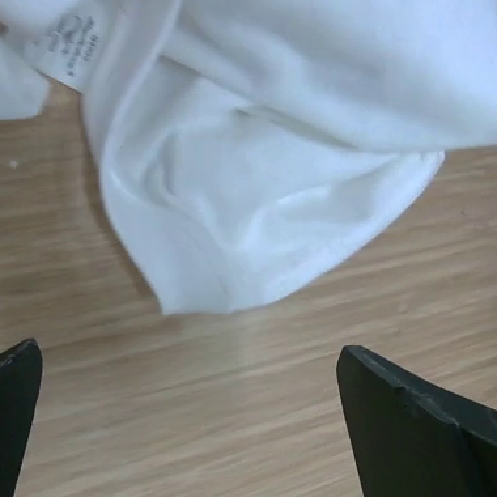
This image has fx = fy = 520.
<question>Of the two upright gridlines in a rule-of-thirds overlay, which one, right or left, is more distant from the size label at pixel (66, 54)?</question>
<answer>right</answer>
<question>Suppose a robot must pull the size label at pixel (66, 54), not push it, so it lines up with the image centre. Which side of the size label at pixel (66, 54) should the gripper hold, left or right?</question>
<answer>right</answer>
